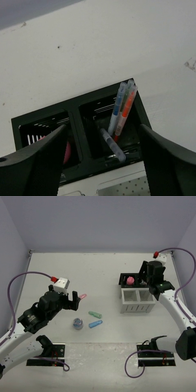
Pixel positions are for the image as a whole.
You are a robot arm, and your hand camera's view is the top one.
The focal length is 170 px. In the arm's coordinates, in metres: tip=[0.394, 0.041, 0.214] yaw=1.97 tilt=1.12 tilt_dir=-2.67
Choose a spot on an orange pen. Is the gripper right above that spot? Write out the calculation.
Orange pen: at (126, 109)
Spot straight below the gripper: (115, 134)
Gap right in the image ≈ 0.020 m
Gap up in the image ≈ 0.031 m
Image right, in the arm's axes = (cos(yaw), sin(yaw)) = (cos(1.97), sin(1.97)) = (-0.389, 0.921)
Image up, in the arm's axes = (-sin(yaw), cos(yaw)) = (-0.921, -0.389)
Move = gap right × image right + gap up × image up = 0.020 × (-0.389, 0.921) + 0.031 × (-0.921, -0.389) = (-0.036, 0.006) m
Target = tip + move = (0.394, 0.041) + (-0.036, 0.006) = (0.358, 0.047) m
Distance to move = √((-0.036)² + 0.006²) = 0.036 m
Lined up (within 0.02 m)? 0.036 ≥ 0.02, so no
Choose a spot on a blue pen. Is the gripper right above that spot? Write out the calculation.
Blue pen: at (117, 107)
Spot straight below the gripper: (115, 134)
Gap right in the image ≈ 0.007 m
Gap up in the image ≈ 0.034 m
Image right, in the arm's axes = (cos(yaw), sin(yaw)) = (cos(1.97), sin(1.97)) = (-0.389, 0.921)
Image up, in the arm's axes = (-sin(yaw), cos(yaw)) = (-0.921, -0.389)
Move = gap right × image right + gap up × image up = 0.007 × (-0.389, 0.921) + 0.034 × (-0.921, -0.389) = (-0.034, -0.007) m
Target = tip + move = (0.394, 0.041) + (-0.034, -0.007) = (0.360, 0.034) m
Distance to move = √((-0.034)² + (-0.007)²) = 0.035 m
Lined up (within 0.02 m)? 0.035 ≥ 0.02, so no
